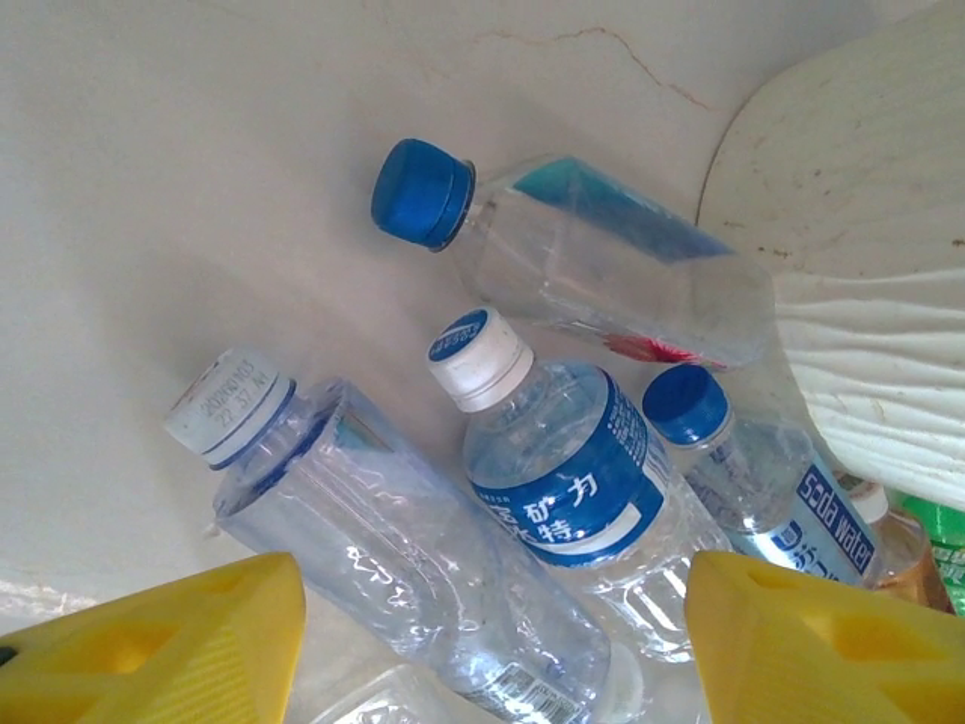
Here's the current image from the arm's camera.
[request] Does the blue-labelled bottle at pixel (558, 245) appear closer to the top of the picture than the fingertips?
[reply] Yes
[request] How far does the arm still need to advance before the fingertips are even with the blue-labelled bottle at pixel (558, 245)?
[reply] 11.4 centimetres
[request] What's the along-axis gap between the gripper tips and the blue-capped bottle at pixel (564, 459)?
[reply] 8.5 centimetres
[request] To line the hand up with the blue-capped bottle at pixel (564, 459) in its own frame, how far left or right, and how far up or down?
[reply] Right: 2.3 centimetres / down: 3.6 centimetres
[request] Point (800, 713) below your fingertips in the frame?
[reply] Yes
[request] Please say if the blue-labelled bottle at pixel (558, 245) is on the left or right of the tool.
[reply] Right
